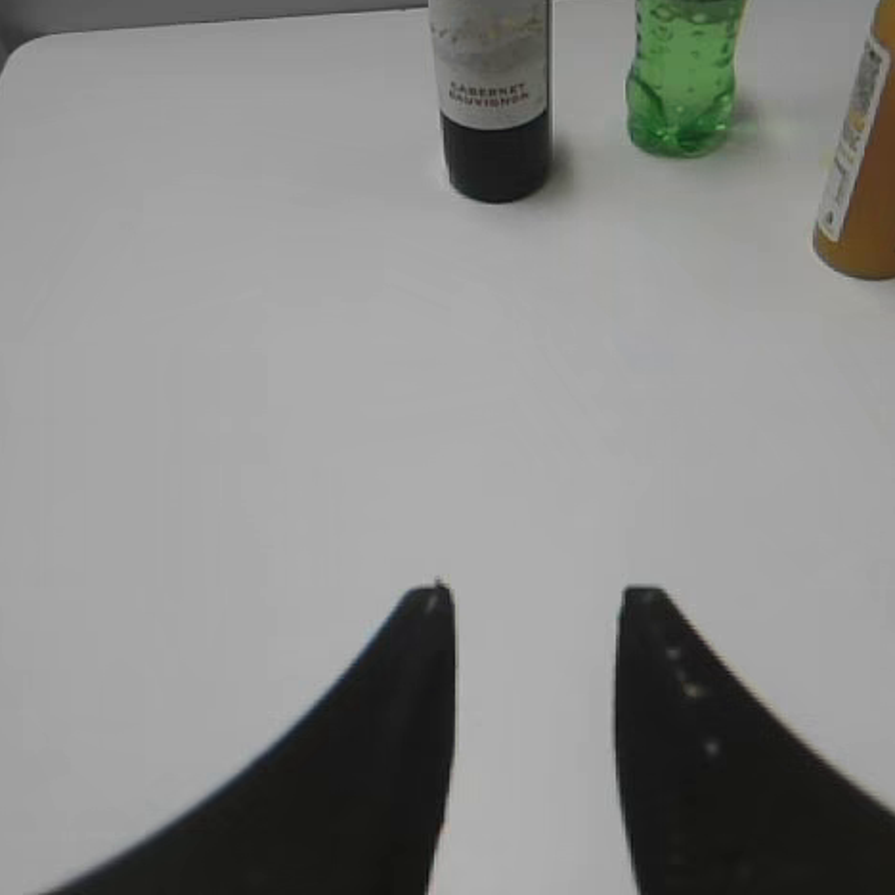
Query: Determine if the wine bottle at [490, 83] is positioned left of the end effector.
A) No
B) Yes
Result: B
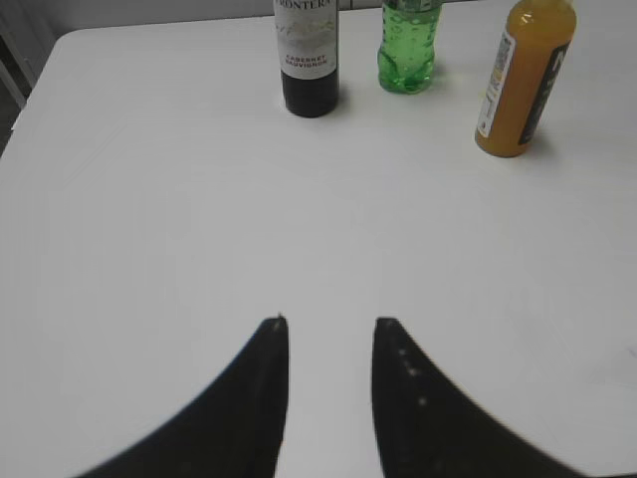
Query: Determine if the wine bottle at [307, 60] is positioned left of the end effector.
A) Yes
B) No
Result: A
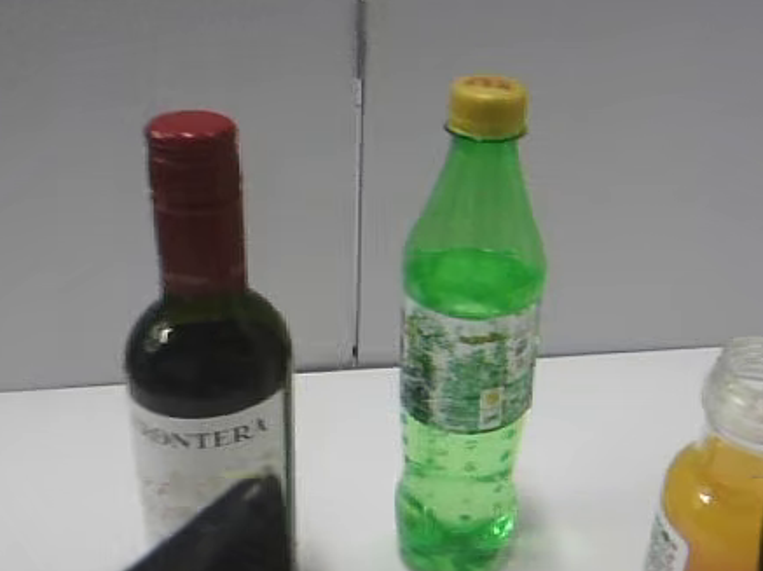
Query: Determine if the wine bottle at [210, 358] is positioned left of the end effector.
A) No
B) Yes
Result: B
